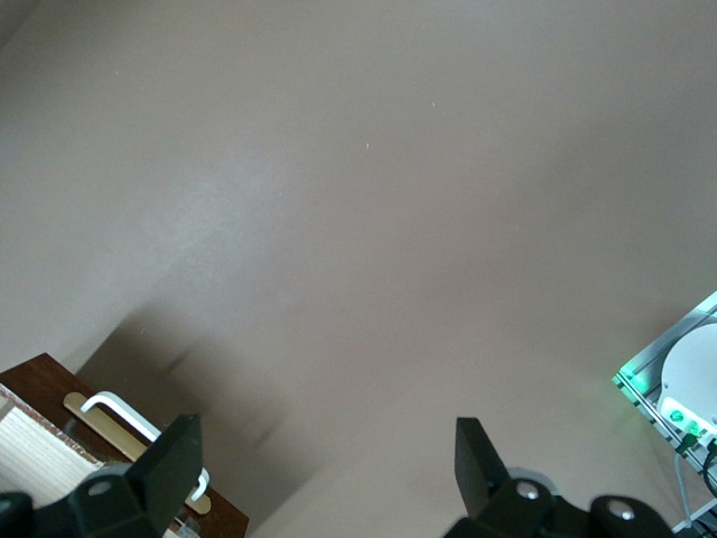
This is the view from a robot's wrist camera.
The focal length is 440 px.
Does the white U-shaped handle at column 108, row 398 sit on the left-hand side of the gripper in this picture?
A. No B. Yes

B

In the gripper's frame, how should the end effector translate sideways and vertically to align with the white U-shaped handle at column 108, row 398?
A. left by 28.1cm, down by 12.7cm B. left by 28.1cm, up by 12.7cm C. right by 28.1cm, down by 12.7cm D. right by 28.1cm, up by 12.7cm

A

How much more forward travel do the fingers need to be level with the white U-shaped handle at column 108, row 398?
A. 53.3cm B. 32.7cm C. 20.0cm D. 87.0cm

B

